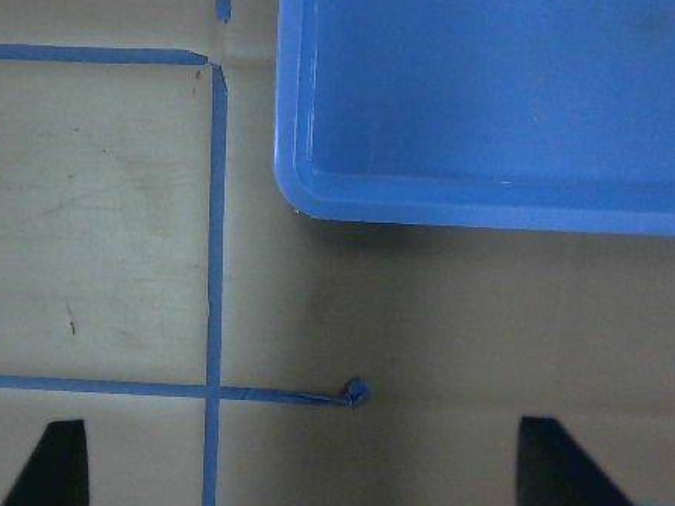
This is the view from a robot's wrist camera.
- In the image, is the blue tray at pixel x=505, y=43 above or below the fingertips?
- above
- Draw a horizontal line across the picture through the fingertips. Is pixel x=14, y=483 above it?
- no
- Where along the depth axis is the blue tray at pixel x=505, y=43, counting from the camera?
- 45.6 cm
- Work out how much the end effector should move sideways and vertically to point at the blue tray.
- 15.0 cm right, then 10.8 cm up
